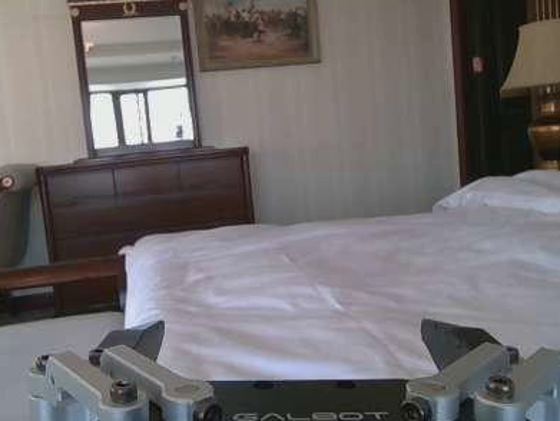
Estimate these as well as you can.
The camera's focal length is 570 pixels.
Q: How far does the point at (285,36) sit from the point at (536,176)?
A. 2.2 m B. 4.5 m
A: A. 2.2 m
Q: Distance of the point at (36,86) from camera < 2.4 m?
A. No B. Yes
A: A. No
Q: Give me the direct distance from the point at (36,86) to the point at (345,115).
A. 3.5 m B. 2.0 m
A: B. 2.0 m
